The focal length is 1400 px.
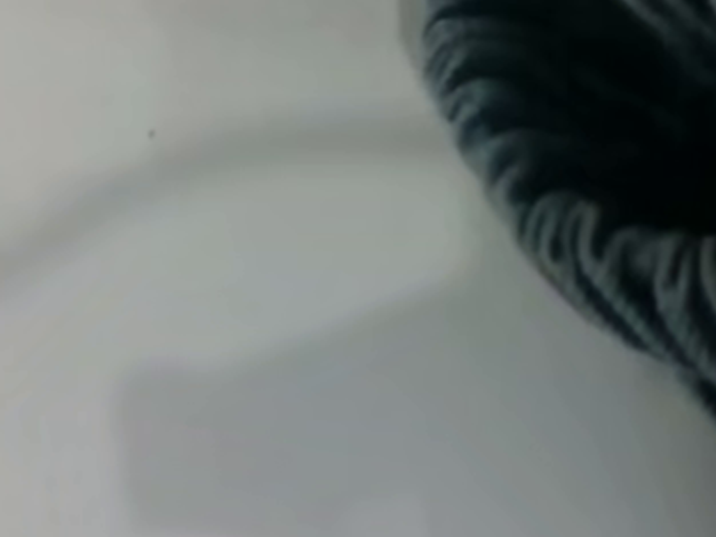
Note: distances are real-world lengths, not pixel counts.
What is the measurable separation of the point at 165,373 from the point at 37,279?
0.066 ft

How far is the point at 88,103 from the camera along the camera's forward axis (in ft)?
0.591

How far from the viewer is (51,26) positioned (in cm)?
17.9

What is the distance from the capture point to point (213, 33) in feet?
0.585

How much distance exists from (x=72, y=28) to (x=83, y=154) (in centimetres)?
1.6

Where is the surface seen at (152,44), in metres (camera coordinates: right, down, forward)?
(-0.026, -0.028, 0.179)

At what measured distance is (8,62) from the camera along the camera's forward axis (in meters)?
0.180

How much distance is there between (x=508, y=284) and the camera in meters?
0.180

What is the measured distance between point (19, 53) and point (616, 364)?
0.085m

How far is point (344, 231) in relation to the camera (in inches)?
7.10

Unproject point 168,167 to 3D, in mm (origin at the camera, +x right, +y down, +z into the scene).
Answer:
(-24, -13, 180)

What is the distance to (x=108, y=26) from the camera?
0.179 meters

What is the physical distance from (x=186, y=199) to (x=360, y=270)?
24 mm

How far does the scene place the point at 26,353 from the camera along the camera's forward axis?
0.602 feet

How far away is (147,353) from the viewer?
18.3cm

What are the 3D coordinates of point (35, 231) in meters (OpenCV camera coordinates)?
(-0.041, -0.005, 0.182)
